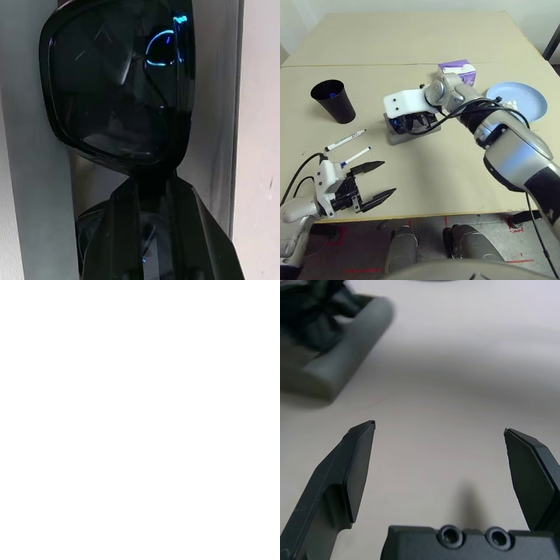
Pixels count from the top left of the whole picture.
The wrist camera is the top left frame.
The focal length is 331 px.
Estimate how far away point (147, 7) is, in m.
0.108
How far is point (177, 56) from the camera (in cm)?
11.2
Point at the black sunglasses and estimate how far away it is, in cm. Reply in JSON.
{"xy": [119, 95], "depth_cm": 11.6}
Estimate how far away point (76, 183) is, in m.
0.160
